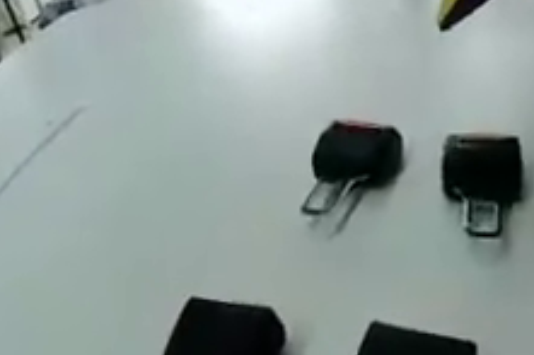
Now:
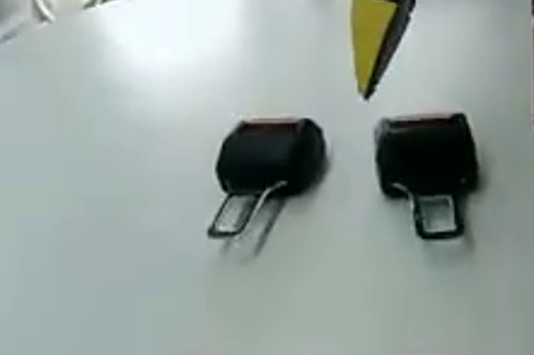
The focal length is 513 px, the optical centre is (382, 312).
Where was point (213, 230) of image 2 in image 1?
[305, 208]
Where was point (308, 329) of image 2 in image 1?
[372, 292]
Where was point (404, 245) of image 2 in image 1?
[455, 238]
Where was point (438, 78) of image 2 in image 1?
[505, 96]
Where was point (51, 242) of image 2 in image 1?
[162, 200]
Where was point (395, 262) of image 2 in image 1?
[446, 250]
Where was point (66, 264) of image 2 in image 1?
[175, 219]
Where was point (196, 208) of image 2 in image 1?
[291, 187]
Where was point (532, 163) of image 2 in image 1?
out of view
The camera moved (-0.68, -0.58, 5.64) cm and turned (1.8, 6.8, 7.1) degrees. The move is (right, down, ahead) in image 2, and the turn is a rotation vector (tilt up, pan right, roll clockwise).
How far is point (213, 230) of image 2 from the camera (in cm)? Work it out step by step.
In image 1: (305, 208)
Lens distortion: too large to triangulate
Estimated depth ≈ 22.9 cm
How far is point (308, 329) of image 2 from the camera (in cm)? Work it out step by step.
In image 1: (372, 292)
Lens distortion: small
Without the rotation = (372, 292) rotated by (-1.8, -6.8, -7.1) degrees = (309, 313)
Parallax in y = 313 - 329 = -16 px
Pixels from centre = 313 - 312 = 1 px
Depth = (focal length * move down - pixels from centre * move ahead) / parallax = (513 * (-0.58) - 1 * 5.64) / (-16) = (-297.54 - 5.64) / (-16) = -303.18 / (-16) = 18.9 cm
